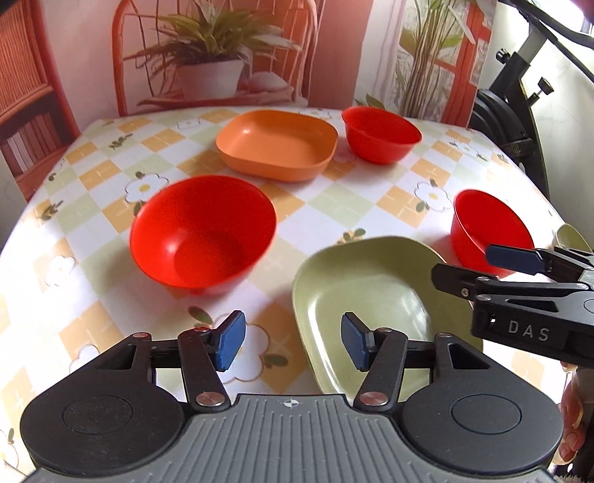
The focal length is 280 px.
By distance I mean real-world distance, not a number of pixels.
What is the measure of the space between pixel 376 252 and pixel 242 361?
0.144 m

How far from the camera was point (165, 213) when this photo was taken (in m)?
0.226

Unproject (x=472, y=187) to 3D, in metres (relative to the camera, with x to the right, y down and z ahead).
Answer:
(0.284, -0.101, 0.361)

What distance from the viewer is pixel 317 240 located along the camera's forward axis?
270 millimetres

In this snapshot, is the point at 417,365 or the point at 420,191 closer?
the point at 417,365

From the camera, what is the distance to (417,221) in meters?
0.300

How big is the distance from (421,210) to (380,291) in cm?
14.4

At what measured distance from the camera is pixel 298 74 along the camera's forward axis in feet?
1.728

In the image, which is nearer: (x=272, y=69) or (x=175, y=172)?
(x=175, y=172)

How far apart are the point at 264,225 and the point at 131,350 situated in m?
0.158

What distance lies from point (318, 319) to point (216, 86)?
1.730 feet

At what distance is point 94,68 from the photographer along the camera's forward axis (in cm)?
35.3

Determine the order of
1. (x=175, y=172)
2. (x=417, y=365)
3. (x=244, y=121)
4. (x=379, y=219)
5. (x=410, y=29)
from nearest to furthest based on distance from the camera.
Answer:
(x=417, y=365) < (x=379, y=219) < (x=175, y=172) < (x=244, y=121) < (x=410, y=29)

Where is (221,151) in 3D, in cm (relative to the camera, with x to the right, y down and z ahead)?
(-8.0, -11.4, 29.5)

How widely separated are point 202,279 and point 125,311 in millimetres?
76

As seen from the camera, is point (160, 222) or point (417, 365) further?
point (160, 222)

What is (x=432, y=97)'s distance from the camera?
59.6cm

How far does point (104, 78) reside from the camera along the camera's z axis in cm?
38.4

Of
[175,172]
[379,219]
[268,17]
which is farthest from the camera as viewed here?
[268,17]

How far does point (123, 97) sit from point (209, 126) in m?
0.264

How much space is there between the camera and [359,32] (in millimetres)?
452

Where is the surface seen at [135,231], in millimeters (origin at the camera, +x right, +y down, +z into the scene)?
(-124, -15, 195)

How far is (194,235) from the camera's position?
24.7cm
